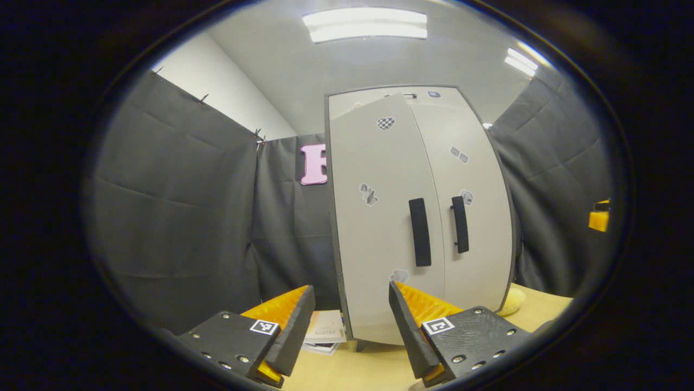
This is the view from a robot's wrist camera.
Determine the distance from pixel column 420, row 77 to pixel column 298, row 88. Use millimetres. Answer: 1739 mm.
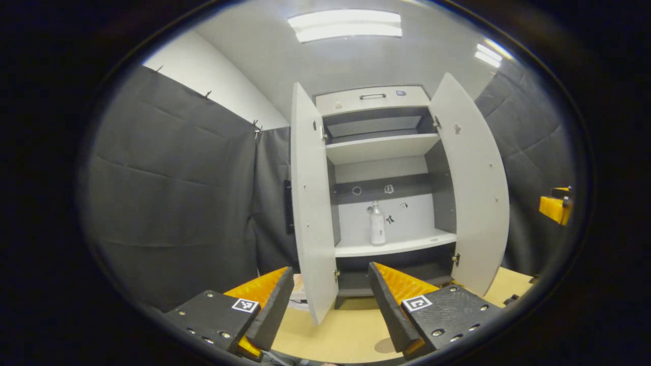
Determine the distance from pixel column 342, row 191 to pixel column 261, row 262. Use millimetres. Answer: 883 mm.
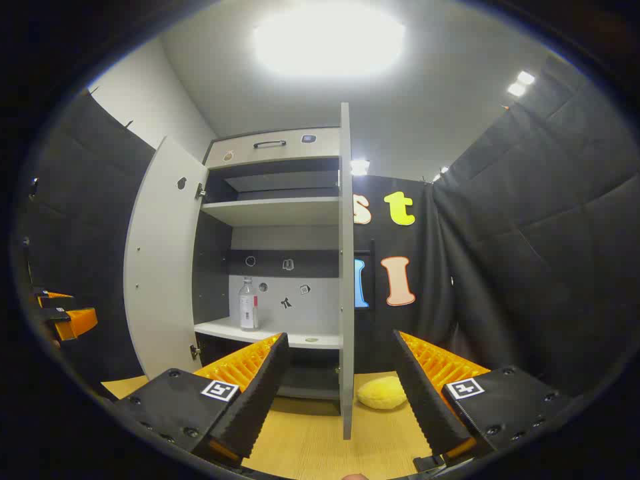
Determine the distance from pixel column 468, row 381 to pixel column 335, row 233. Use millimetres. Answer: 874 mm.
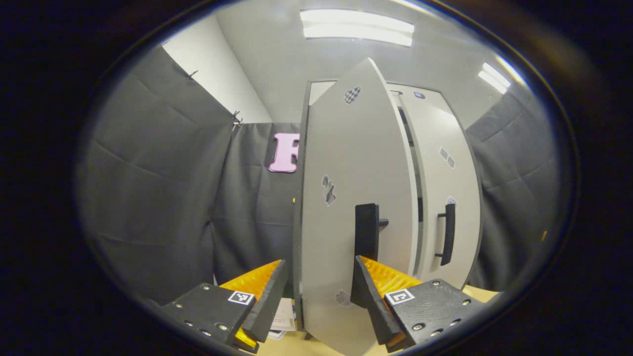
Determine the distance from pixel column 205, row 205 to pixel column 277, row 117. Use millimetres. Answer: 2720 mm.
